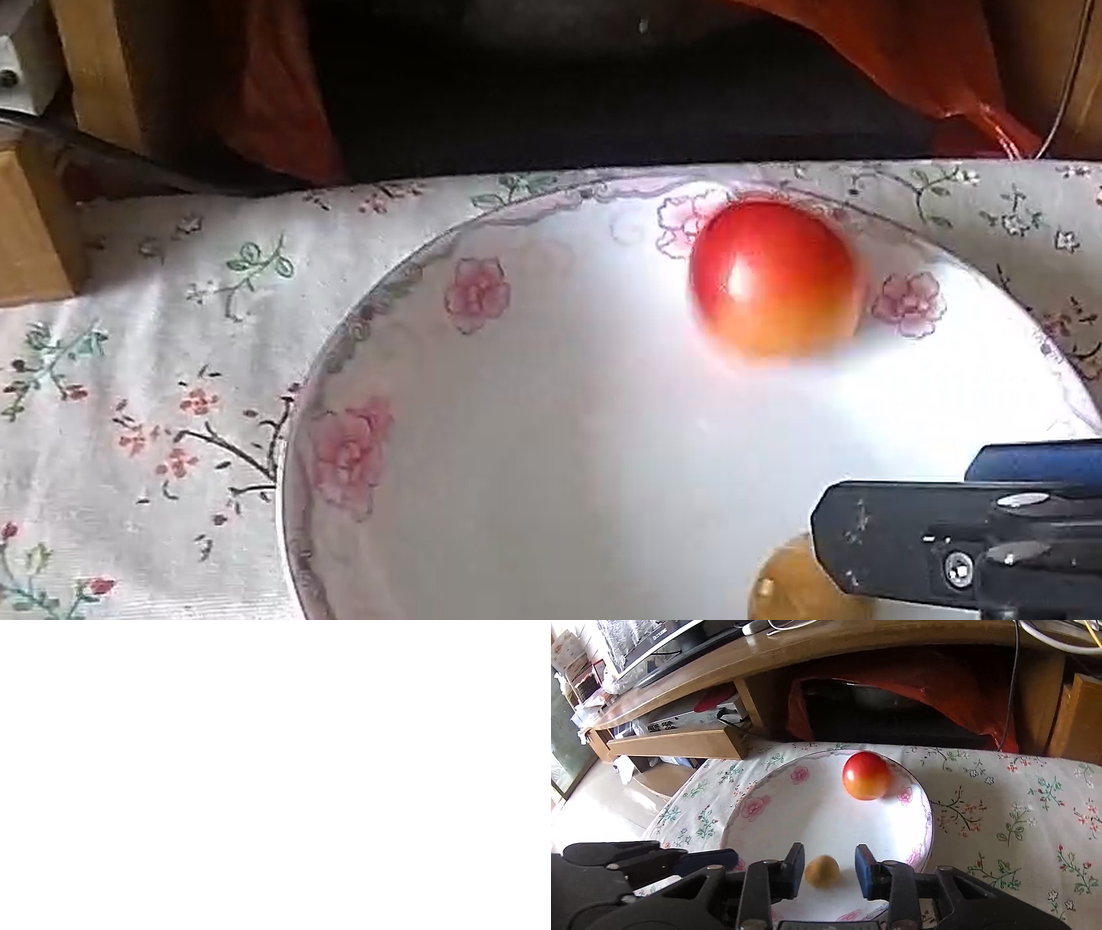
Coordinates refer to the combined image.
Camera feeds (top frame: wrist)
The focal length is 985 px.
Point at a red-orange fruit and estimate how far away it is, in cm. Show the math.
Location: (774, 279)
Opposite edges: (687, 279), (860, 279)
Size in the image = 860 − 687 = 173 px
Actual size ≈ 4.4 cm
Depth = focal length × actual size ÷ size in the image = 985 × 4.4 ÷ 173 = 25.1 cm
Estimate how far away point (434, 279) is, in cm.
23.8
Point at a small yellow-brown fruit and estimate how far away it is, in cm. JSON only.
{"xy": [800, 604], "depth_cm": 19.5}
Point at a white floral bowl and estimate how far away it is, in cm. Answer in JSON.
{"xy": [387, 506], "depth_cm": 21.0}
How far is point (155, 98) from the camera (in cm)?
28.9
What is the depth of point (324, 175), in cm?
33.2
